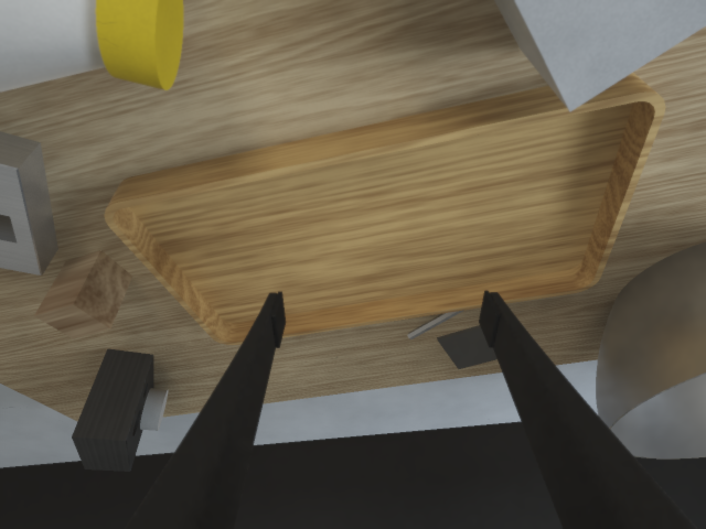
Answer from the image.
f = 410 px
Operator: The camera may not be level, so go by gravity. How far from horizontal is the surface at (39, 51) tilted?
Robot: About 32 degrees
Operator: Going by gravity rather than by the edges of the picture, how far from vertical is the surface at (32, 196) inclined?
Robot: About 0 degrees
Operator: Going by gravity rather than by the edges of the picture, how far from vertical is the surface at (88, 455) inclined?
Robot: About 90 degrees
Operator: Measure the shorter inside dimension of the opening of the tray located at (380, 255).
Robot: About 0.11 m
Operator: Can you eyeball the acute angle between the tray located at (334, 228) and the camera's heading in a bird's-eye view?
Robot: About 80 degrees
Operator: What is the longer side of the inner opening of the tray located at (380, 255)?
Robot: About 0.22 m
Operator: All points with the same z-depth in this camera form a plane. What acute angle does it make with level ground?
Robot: About 49 degrees
